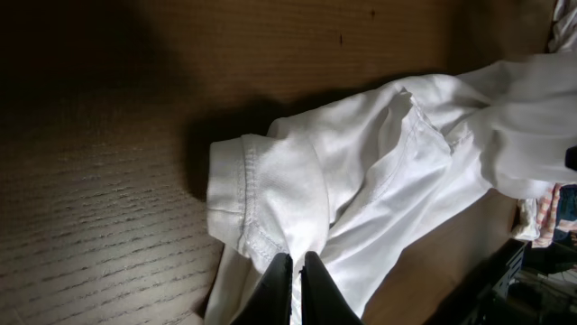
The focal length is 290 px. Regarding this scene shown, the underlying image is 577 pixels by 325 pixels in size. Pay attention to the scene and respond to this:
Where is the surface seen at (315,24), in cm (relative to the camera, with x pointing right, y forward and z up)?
(1.6, 18.3, 8.6)

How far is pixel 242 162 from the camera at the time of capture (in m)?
0.13

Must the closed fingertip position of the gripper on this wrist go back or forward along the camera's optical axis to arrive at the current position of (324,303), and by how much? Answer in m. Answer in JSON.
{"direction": "back", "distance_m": 0.034}

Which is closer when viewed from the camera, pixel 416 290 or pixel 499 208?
pixel 416 290

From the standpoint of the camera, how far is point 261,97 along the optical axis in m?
0.17

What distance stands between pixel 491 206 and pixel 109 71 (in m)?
0.52

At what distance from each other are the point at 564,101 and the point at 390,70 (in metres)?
0.16

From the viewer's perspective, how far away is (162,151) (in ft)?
0.47

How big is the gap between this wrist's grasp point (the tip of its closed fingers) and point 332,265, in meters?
0.11

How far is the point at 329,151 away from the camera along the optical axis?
17.3cm

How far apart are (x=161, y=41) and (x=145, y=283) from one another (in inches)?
4.70

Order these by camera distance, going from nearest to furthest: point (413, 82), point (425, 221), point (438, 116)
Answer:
point (413, 82), point (438, 116), point (425, 221)

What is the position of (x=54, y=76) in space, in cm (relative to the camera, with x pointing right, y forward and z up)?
(-9.2, 11.3, 3.4)

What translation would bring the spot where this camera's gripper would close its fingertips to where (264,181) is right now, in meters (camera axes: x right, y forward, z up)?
(-0.011, 0.041, 0.025)

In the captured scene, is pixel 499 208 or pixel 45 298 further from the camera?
pixel 499 208

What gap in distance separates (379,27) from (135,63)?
0.563ft

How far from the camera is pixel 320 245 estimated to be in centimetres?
16.8

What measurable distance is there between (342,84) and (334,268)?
0.13m

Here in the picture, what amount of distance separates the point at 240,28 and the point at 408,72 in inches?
6.39

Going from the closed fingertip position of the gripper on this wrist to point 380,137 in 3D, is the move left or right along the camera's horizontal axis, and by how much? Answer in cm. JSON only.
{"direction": "right", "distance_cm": 6.3}

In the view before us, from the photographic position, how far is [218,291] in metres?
0.18

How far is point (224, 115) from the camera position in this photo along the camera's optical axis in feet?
0.52

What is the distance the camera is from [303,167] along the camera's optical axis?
0.495ft

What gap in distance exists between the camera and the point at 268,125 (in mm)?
177

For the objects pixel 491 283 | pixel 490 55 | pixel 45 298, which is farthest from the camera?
pixel 491 283

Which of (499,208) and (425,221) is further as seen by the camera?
(499,208)

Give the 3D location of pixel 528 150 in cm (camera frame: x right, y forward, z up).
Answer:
(21.0, 25.6, 1.1)
